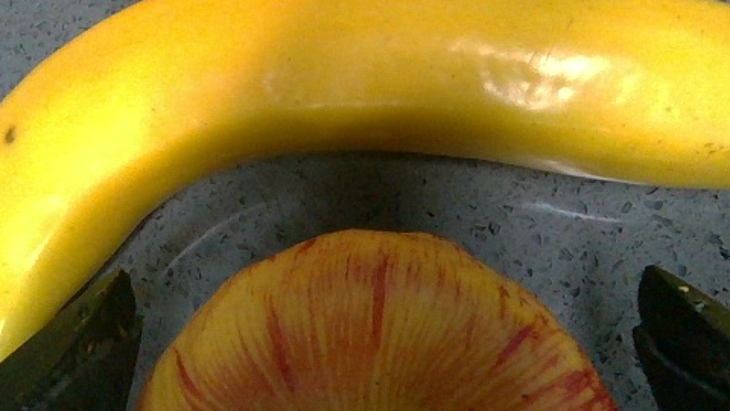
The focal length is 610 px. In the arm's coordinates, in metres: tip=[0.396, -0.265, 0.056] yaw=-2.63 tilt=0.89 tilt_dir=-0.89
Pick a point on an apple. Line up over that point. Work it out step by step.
Apple: at (382, 385)
Spot straight below the gripper: (382, 259)
Error right in the picture ≈ 0.002 m
Error up in the picture ≈ -0.019 m
Picture right, in the arm's axes = (cos(yaw), sin(yaw)) = (cos(-2.63), sin(-2.63)) = (-0.872, -0.490)
Picture up, in the arm's axes = (-sin(yaw), cos(yaw)) = (0.490, -0.872)
Move = error right · picture right + error up · picture up = 0.002 · (-0.872, -0.490) + (-0.019) · (0.490, -0.872) = (-0.011, 0.016) m
Target = tip + move = (0.396, -0.265) + (-0.011, 0.016) = (0.385, -0.249) m
Distance to move = √((-0.011)² + 0.016²) = 0.019 m
Lined up before moving (within 0.02 m)? 0.019 < 0.02, so yes
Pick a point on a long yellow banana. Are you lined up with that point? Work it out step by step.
Long yellow banana: at (367, 79)
Spot straight below the gripper: (382, 259)
Error right in the picture ≈ -0.002 m
Error up in the picture ≈ 0.032 m
Picture right, in the arm's axes = (cos(yaw), sin(yaw)) = (cos(-2.63), sin(-2.63)) = (-0.872, -0.490)
Picture up, in the arm's axes = (-sin(yaw), cos(yaw)) = (0.490, -0.872)
Move = error right · picture right + error up · picture up = -0.002 · (-0.872, -0.490) + 0.032 · (0.490, -0.872) = (0.017, -0.027) m
Target = tip + move = (0.396, -0.265) + (0.017, -0.027) = (0.413, -0.292) m
Distance to move = √(0.017² + (-0.027)²) = 0.032 m
Lined up (within 0.02 m)? 0.032 ≥ 0.02, so no
